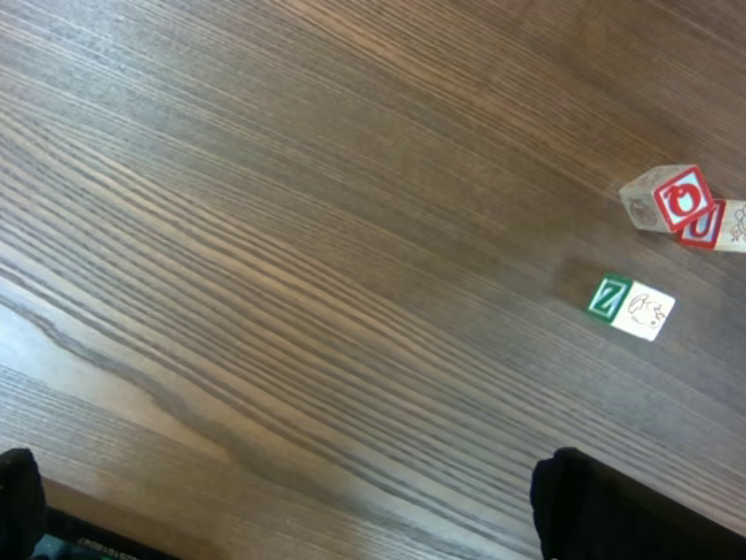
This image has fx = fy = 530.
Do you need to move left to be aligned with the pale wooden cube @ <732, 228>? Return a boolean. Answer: false
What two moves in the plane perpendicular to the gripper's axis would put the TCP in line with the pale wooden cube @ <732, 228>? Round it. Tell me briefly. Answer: Shift 26 cm to the right and 3 cm down.
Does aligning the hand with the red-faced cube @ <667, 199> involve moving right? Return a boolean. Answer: true
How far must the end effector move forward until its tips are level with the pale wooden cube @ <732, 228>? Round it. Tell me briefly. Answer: Approximately 22 cm.
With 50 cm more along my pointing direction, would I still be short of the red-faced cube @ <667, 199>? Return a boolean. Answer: false
